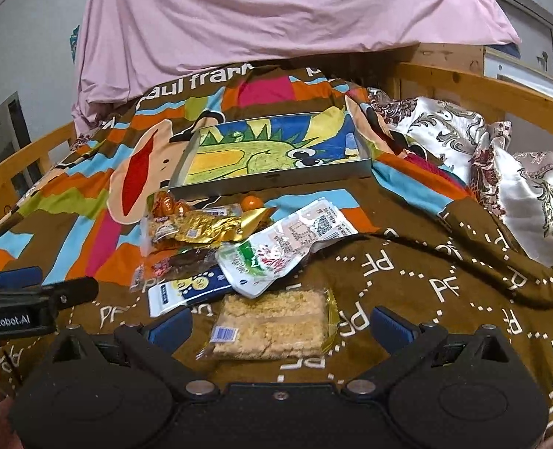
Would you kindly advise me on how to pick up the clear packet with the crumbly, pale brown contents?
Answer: Please grip it gently and evenly so that the crumbly contents don't break.
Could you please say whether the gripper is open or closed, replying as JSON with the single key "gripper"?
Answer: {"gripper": "open"}
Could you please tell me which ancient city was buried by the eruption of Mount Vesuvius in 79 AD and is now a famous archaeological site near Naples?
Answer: The city was Pompeii, though nearby Herculaneum was buried by the same eruption.
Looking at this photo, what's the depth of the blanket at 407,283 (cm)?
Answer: Around 22.1cm.
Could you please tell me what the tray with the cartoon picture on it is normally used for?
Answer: A tray is normally used for carrying or serving food and drinks.
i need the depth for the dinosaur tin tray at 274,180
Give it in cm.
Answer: Around 43.1cm.
